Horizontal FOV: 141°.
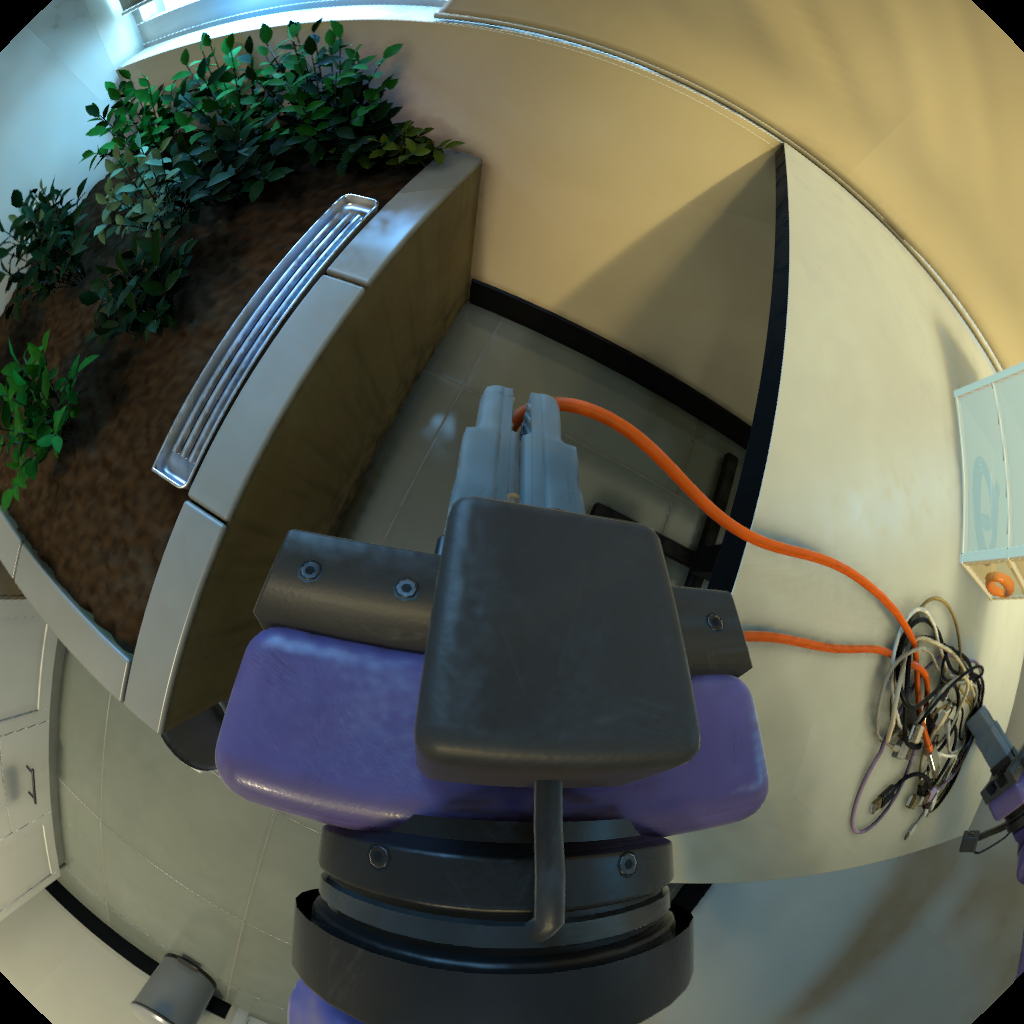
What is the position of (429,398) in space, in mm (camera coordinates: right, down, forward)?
(-198, -273, 959)

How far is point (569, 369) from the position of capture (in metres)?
1.02

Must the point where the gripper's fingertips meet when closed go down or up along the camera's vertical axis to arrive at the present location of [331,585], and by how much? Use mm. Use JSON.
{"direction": "down", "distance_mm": 47}

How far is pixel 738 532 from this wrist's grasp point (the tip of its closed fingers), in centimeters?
11.5

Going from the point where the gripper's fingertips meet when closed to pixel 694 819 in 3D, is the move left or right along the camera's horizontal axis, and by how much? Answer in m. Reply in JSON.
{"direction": "right", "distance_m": 0.028}

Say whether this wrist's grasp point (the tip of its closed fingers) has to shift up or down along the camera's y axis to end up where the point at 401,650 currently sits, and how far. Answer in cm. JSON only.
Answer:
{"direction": "down", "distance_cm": 5.7}

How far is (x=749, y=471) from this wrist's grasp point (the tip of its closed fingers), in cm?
16.1

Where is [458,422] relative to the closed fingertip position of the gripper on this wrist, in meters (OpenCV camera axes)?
(-0.128, -0.177, 0.807)

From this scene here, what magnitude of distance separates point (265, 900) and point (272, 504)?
124.5cm

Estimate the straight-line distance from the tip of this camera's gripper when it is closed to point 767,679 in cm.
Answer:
19.8

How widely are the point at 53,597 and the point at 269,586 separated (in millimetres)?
745

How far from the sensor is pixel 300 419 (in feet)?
1.66

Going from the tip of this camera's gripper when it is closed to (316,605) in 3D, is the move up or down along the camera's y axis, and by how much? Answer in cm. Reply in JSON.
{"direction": "down", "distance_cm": 5.0}

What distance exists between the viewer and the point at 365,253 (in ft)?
1.61

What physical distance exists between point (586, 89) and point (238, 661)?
1.06m

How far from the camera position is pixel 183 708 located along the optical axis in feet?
1.38

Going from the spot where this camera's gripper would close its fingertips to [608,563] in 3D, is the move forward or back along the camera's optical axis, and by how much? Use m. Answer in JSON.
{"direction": "back", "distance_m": 0.102}

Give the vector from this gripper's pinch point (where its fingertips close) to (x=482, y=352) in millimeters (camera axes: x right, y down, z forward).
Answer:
(-76, -370, 843)

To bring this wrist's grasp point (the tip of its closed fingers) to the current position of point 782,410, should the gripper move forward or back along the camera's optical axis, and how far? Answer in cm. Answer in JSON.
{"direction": "forward", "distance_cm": 6.3}

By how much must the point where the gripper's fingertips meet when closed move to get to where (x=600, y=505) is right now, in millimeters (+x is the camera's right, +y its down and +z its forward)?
(204, 19, 790)
